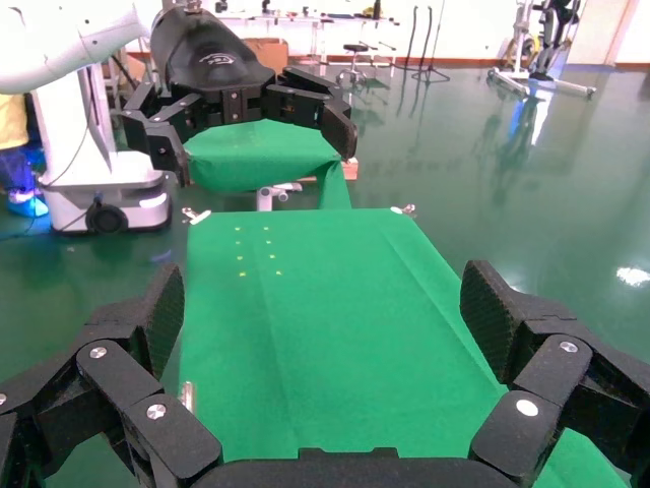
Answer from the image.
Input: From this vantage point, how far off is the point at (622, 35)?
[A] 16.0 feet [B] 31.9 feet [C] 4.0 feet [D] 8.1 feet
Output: A
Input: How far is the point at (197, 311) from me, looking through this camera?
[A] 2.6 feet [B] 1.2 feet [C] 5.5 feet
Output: A
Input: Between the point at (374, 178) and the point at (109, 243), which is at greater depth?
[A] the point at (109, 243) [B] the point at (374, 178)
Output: B
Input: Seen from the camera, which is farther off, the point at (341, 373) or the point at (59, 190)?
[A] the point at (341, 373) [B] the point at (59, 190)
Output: B
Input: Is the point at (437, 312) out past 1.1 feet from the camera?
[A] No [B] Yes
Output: B
